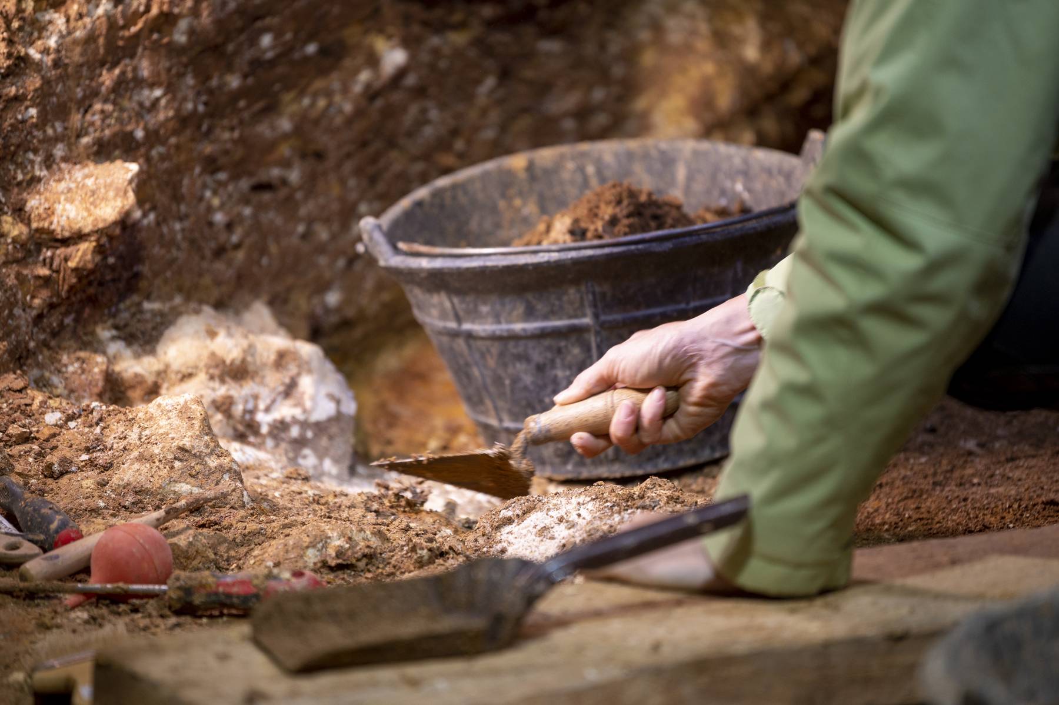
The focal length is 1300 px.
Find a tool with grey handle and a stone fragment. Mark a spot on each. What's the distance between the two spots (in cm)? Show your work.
Tool with grey handle: pixel (451, 601), depth ≈ 69.2 cm
Stone fragment: pixel (252, 389), depth ≈ 116.0 cm
Offset in the image plane ≈ 22.9 cm
Depth offset = 116.0 - 69.2 = 46.8 cm
Total distance = √(offset in the image plane² + depth offset²) = √(22.9² + 46.8²) = 52.1 cm
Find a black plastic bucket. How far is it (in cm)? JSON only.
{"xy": [576, 283], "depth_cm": 107.5}
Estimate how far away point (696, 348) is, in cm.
88.1
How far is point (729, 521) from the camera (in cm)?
67.8
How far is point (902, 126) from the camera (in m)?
0.643
